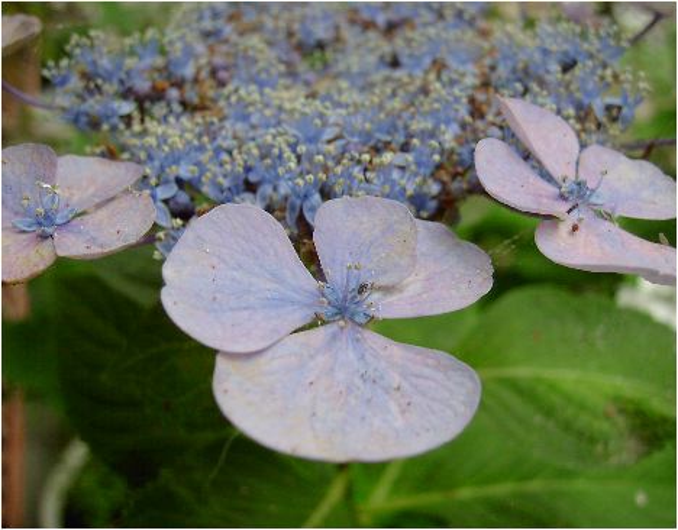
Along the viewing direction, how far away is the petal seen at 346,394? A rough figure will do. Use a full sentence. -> The estimated depth of the petal seen at 346,394 from the camera is 16 cm.
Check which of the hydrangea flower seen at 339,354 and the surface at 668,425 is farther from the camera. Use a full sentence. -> Comparing how far the hydrangea flower seen at 339,354 and the surface at 668,425 are from the camera, the farther is the surface at 668,425.
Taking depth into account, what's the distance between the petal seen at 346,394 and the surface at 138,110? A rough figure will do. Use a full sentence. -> A string stretched from the petal seen at 346,394 to the surface at 138,110 would measure 7 cm.
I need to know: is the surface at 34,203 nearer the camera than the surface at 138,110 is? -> yes
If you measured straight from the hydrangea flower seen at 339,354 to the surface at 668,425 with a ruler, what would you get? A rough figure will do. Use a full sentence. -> The distance of the hydrangea flower seen at 339,354 from the surface at 668,425 is about 7 cm.
